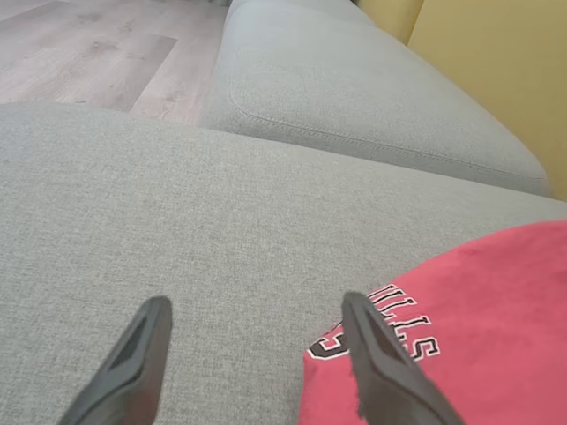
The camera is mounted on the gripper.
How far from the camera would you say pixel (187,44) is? Roughly 228.9 cm from the viewpoint.
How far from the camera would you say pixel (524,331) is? Roughly 20.8 cm from the viewpoint.
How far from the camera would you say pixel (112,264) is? Roughly 23.3 cm from the viewpoint.
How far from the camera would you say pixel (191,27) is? Roughly 263.0 cm from the viewpoint.
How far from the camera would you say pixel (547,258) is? Roughly 24.5 cm from the viewpoint.
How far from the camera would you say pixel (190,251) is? Roughly 25.6 cm from the viewpoint.
